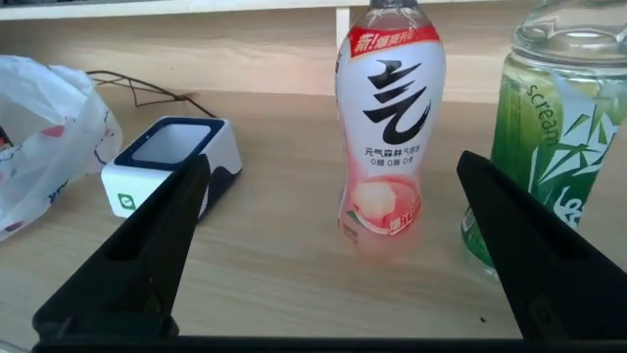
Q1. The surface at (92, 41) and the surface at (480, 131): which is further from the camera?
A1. The surface at (92, 41)

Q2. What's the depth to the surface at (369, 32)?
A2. 17 cm

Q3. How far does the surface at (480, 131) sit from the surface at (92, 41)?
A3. 79 cm

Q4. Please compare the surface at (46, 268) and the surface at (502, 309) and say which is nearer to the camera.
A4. The surface at (502, 309)

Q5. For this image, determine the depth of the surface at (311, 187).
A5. 35 cm

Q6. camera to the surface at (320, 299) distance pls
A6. 24 cm

